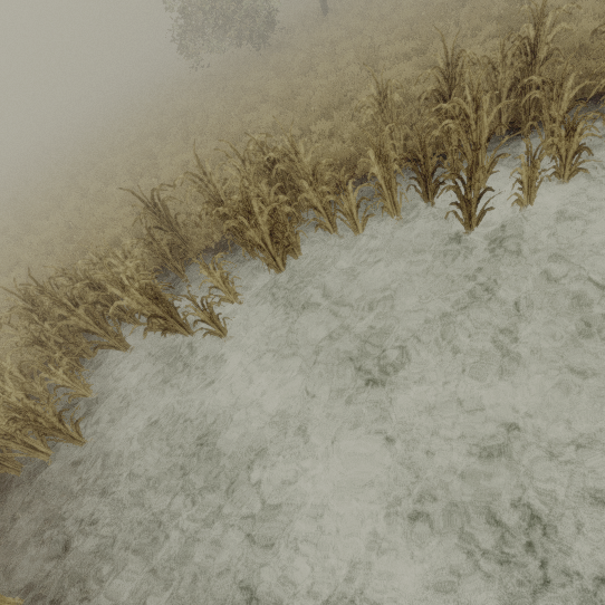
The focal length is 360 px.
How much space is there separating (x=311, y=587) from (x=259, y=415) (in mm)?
1963

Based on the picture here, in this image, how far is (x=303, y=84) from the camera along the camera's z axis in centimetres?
1241

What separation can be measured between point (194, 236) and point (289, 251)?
329 centimetres

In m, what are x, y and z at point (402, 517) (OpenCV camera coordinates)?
(0.97, 2.09, 3.54)

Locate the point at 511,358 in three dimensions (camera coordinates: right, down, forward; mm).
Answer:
(2382, 639, 4114)

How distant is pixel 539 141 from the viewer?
20.0 ft

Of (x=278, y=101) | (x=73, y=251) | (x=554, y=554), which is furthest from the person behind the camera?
(x=278, y=101)

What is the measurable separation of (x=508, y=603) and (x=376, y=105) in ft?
22.7

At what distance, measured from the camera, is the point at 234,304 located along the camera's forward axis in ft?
21.2

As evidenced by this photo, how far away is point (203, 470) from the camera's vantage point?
4647mm

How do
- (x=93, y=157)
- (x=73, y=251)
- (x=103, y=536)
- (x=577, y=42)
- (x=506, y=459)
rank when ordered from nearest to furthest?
(x=506, y=459) → (x=103, y=536) → (x=577, y=42) → (x=73, y=251) → (x=93, y=157)

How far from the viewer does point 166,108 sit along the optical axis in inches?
836

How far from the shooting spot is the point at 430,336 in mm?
4683

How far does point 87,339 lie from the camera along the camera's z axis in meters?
7.71

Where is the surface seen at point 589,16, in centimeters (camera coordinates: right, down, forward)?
(592, -590, 728)

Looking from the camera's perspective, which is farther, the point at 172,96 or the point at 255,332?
the point at 172,96

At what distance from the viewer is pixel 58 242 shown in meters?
12.0

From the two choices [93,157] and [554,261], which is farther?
[93,157]

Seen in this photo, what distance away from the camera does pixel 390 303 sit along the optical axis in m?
5.26

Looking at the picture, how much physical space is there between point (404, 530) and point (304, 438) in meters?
1.45

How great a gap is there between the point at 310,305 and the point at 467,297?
91.2 inches

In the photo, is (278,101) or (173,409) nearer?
(173,409)
